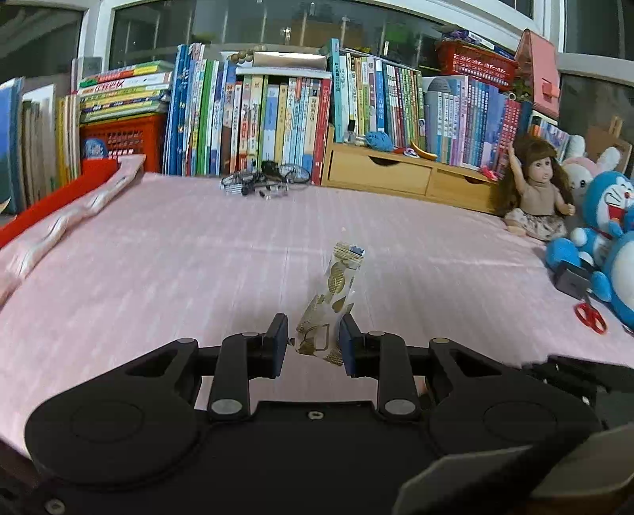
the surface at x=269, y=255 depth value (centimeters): 35.1
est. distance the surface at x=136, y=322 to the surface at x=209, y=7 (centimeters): 91.8
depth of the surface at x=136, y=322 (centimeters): 22.4
